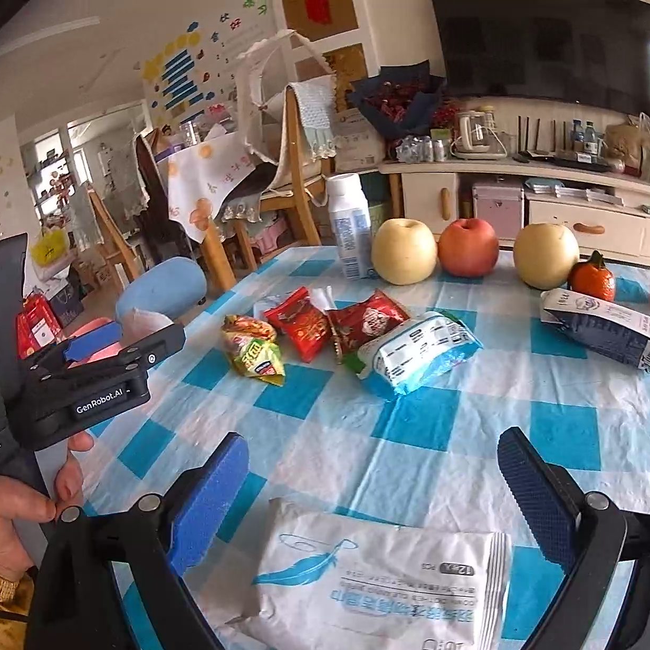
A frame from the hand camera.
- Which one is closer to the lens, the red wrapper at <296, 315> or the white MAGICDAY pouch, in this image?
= white MAGICDAY pouch
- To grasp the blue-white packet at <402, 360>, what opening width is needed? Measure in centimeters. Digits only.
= 5.0
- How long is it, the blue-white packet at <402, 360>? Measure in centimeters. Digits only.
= 9.2
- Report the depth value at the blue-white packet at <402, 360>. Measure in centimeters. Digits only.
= 24.2
